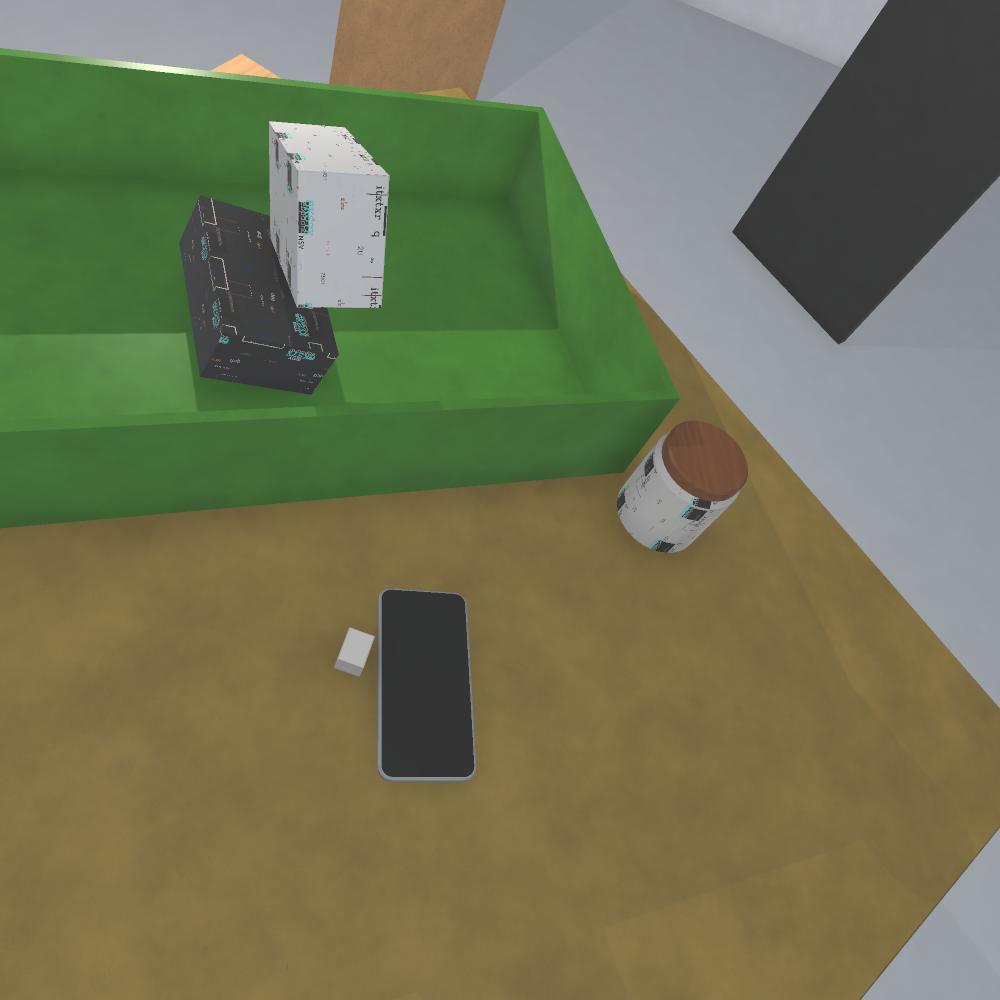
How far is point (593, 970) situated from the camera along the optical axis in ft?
1.924

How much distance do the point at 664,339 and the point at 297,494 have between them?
1.573ft

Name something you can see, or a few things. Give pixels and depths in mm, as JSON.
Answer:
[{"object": "jar", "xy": [682, 486], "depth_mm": 721}, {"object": "phone", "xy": [424, 687], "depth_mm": 649}]

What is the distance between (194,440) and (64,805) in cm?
25.3

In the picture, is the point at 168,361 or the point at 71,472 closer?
the point at 71,472

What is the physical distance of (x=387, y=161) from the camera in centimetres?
91.3

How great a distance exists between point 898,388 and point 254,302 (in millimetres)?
2141

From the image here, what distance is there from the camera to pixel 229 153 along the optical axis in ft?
2.791

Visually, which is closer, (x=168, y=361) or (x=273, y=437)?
(x=273, y=437)

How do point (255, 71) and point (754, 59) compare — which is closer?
point (255, 71)

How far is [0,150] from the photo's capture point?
0.781 metres

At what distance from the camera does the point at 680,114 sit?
9.224 ft

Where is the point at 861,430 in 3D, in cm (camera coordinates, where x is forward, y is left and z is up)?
(222.8, -95.7, 18.4)

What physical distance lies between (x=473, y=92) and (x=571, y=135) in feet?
1.103

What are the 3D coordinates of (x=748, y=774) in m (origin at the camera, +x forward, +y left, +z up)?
(0.704, -0.208, -0.229)

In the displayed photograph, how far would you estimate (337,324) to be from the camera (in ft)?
2.698

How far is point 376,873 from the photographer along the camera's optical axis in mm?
577

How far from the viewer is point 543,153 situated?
910 millimetres
